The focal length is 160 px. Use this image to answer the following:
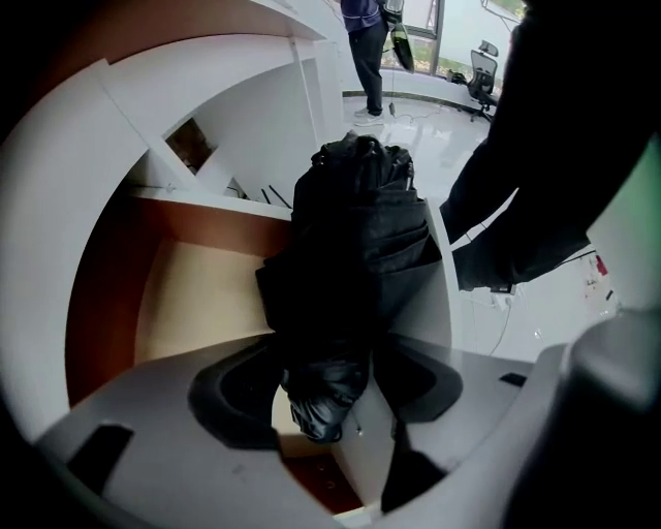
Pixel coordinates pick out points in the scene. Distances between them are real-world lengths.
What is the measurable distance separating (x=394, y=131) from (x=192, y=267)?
170.3 cm

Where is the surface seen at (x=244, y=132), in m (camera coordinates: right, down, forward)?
(-0.337, -0.500, 0.454)

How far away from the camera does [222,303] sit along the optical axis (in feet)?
0.51

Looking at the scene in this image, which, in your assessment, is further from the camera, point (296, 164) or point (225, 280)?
point (296, 164)

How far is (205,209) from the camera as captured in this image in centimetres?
10.1

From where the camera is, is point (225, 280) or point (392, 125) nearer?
point (225, 280)

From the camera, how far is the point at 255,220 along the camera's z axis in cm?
11.7

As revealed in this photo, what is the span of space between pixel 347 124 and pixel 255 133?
3.864ft

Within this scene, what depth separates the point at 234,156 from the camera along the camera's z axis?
54.0 cm

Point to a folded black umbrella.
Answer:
(351,238)

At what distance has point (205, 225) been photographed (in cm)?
12.1

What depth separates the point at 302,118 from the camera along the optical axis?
42.6 cm

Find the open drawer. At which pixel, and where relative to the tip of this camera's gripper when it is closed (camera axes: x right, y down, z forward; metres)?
[196,301], offset (-0.165, -0.007, 0.036)

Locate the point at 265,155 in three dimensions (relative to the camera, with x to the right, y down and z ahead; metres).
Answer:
(-0.276, -0.449, 0.556)

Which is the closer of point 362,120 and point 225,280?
point 225,280

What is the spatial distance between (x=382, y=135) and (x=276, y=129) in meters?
1.17

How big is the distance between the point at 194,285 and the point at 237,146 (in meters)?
0.66

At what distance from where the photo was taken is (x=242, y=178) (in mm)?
650

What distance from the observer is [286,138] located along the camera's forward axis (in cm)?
49.7
